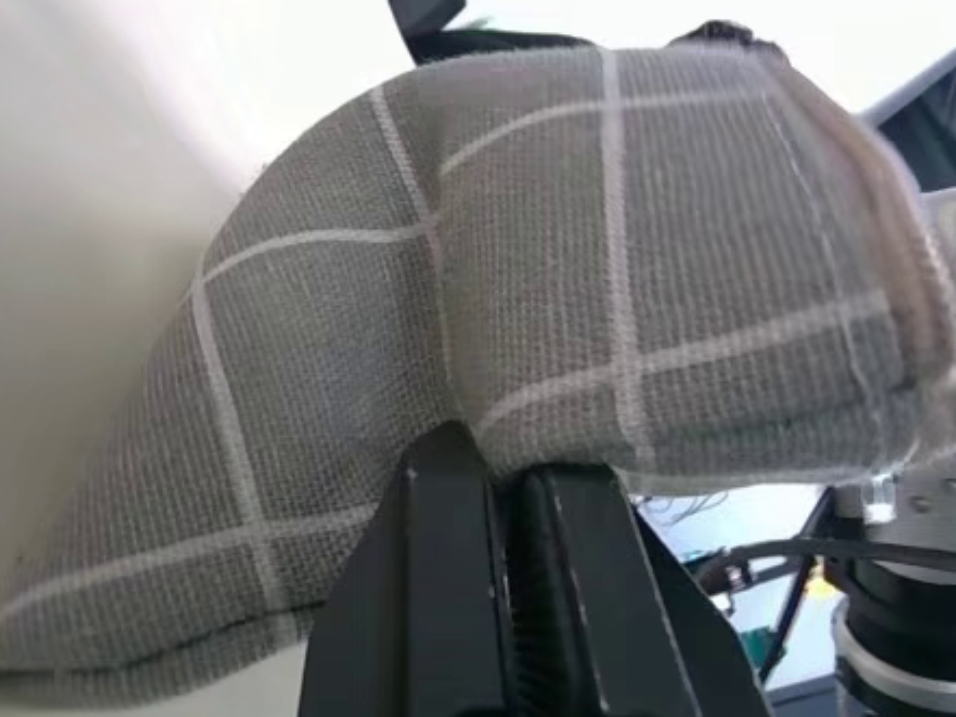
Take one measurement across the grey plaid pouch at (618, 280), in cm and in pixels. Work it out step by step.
Physical size ≈ 9.6 cm
Opposite edges: (105, 442), (911, 188)
Size in the image = √((911 − 105)² + (442 − 188)²) = 845 px
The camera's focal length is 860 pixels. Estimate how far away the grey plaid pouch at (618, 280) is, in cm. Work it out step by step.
Depth = focal length × physical size ÷ size in the image = 860 × 9.6 ÷ 845 = 9.8 cm
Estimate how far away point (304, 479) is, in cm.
9.7
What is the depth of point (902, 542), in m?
0.273
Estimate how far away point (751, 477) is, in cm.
9.1
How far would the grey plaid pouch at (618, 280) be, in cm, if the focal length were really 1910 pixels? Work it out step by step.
Depth = focal length × physical size ÷ size in the image = 1910 × 9.6 ÷ 845 = 21.7 cm
